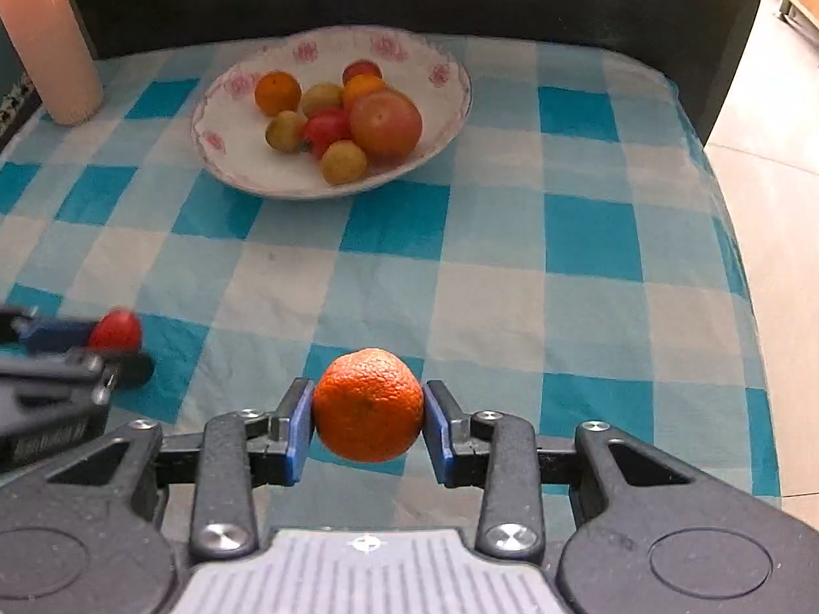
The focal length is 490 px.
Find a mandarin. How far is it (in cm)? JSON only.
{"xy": [368, 404], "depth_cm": 12.3}
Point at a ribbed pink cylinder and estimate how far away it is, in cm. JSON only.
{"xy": [41, 31], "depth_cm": 29.3}
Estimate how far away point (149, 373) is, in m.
0.218
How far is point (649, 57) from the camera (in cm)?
33.0
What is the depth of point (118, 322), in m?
0.210
